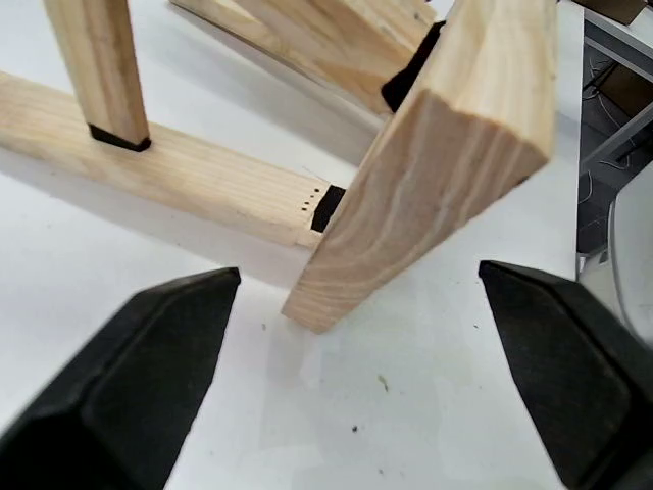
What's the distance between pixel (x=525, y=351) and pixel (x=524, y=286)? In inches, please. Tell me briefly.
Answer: Straight-line distance, pixel (x=525, y=351) to pixel (x=524, y=286): 0.6 inches.
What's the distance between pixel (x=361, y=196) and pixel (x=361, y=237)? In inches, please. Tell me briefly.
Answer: Straight-line distance, pixel (x=361, y=196) to pixel (x=361, y=237): 0.6 inches.
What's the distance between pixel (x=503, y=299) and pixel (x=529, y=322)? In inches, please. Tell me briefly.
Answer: Straight-line distance, pixel (x=503, y=299) to pixel (x=529, y=322): 0.5 inches.
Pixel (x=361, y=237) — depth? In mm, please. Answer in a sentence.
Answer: Measured from the camera, pixel (x=361, y=237) is 95 millimetres away.
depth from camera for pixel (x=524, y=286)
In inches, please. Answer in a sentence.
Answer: Looking through the camera, pixel (x=524, y=286) is about 3.0 inches away.
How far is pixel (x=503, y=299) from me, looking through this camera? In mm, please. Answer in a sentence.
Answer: The depth of pixel (x=503, y=299) is 86 millimetres.
